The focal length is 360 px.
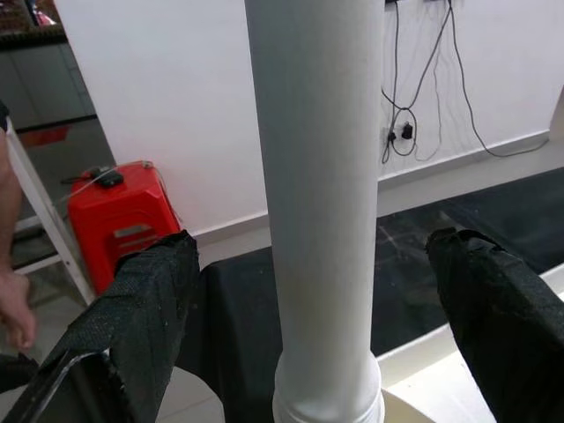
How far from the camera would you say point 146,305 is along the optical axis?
0.069 m

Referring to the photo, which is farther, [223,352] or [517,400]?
[223,352]

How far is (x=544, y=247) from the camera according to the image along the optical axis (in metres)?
0.314

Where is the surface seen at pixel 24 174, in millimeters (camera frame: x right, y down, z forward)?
(-724, -92, 991)

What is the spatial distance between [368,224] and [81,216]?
3.502ft

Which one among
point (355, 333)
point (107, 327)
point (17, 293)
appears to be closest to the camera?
point (107, 327)

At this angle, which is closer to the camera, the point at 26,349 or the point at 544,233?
the point at 544,233

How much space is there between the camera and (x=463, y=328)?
0.271ft

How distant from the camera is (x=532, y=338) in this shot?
62 millimetres

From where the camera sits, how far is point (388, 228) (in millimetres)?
355

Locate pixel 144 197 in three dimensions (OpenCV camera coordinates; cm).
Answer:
(-40.1, -2.9, 103.1)

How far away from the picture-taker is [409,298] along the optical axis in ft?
0.908

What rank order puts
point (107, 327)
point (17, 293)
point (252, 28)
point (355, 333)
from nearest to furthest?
point (107, 327), point (252, 28), point (355, 333), point (17, 293)

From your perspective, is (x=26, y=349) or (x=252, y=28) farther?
(x=26, y=349)

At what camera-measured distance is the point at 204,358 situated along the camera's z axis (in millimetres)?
262

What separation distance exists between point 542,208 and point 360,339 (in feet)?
1.085

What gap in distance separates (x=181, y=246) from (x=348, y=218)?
0.048 meters

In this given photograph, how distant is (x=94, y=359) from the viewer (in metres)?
0.057

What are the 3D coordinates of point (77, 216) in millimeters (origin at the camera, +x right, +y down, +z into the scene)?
(-578, 24, 994)

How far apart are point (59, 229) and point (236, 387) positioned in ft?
3.719

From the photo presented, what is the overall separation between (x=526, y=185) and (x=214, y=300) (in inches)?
14.15

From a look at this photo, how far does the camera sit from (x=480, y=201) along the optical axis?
1.253ft

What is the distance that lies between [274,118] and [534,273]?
0.069 meters
